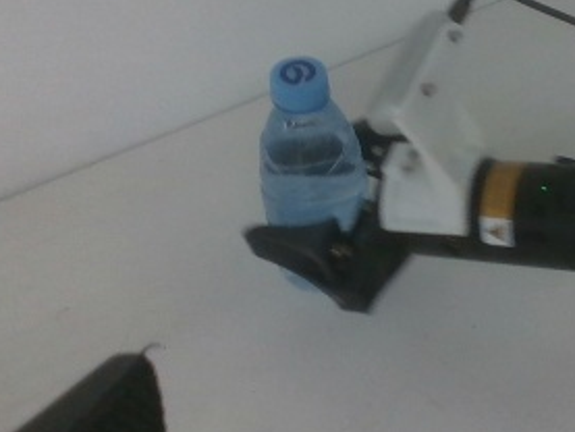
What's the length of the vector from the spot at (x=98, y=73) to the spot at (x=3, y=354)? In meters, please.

0.19

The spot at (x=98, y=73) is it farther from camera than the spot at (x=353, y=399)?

yes

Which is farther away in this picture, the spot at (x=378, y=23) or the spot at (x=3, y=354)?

spot at (x=378, y=23)

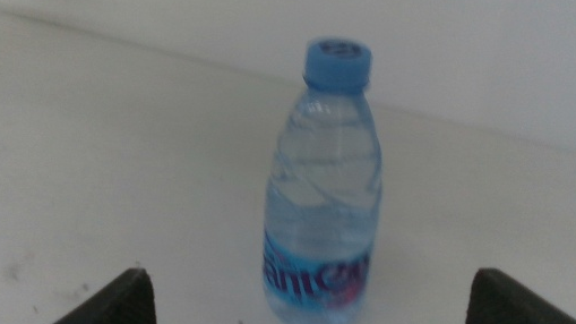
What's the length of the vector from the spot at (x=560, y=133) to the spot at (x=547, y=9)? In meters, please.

0.12

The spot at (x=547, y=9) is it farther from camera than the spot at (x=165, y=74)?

no

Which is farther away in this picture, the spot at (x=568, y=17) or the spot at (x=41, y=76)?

spot at (x=41, y=76)

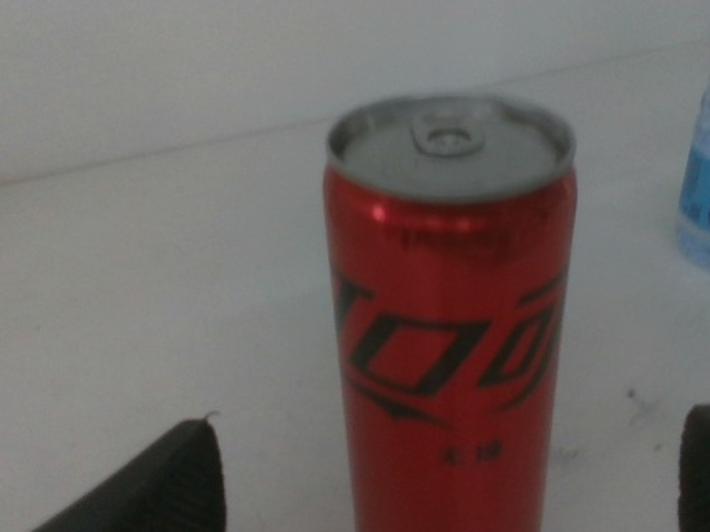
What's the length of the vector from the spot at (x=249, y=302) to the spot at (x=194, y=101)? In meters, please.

0.22

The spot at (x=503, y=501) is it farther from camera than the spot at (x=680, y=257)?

no

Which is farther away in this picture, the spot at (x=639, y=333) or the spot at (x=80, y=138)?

spot at (x=80, y=138)

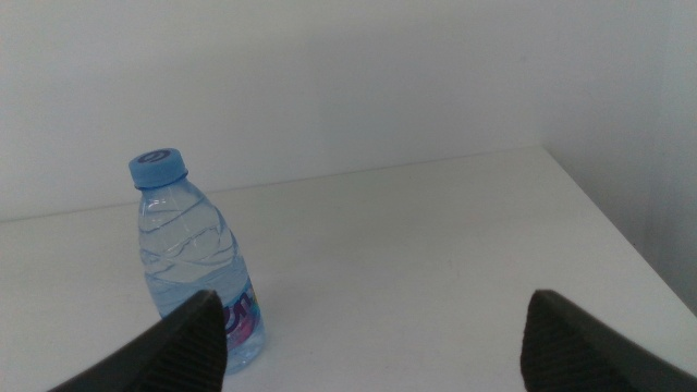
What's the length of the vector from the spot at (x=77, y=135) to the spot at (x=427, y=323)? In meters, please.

0.50

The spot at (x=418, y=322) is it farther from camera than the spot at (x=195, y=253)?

yes

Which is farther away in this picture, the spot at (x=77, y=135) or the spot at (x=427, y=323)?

spot at (x=77, y=135)

